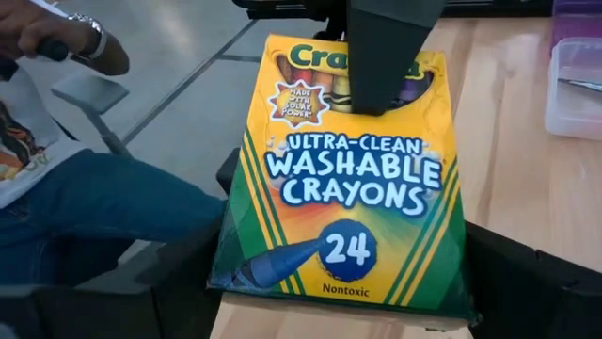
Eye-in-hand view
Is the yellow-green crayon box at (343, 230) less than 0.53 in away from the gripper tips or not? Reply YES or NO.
NO
